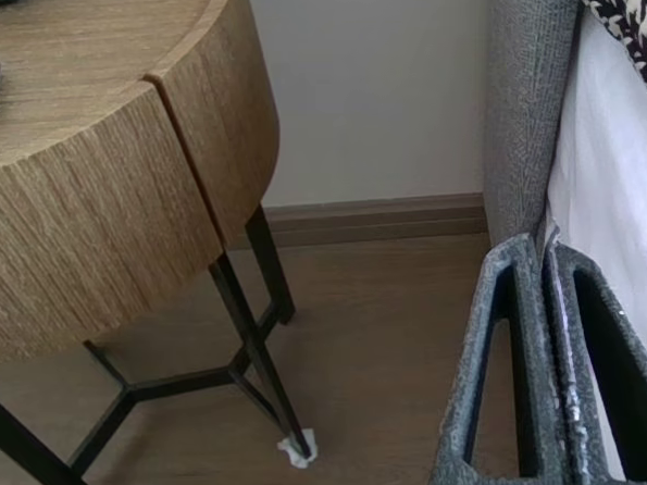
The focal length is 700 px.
Looking through the camera, the point at x=22, y=440 is about 77.3cm away.
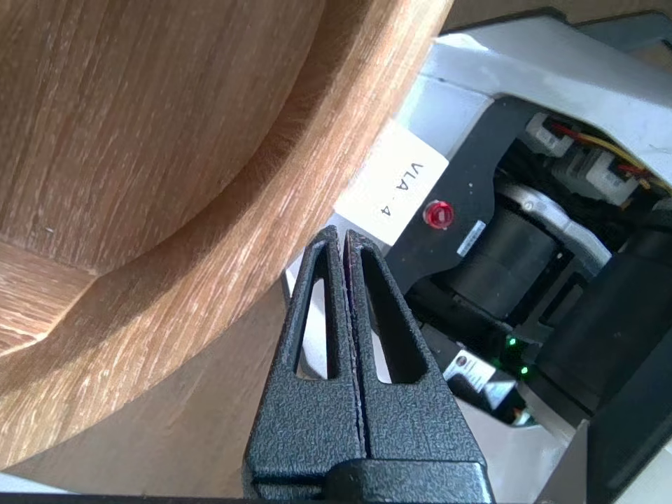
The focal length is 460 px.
Looking through the camera, the point at x=663, y=285 is about 27.8cm away.
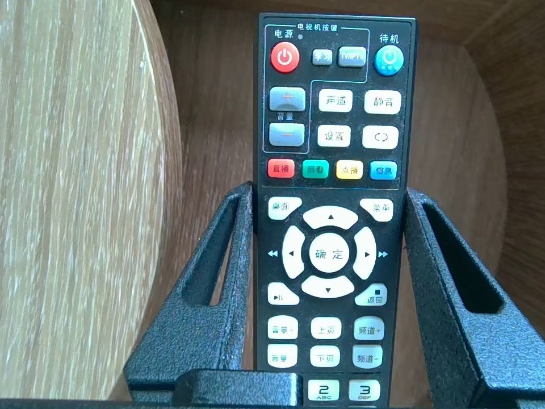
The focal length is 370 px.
Looking through the camera, the point at x=80, y=279 is about 15.8cm away.
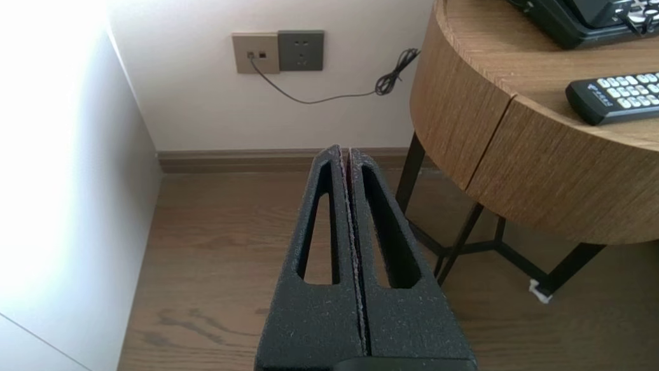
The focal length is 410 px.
Looking through the camera, the point at x=191, y=359 is about 78.3cm away.
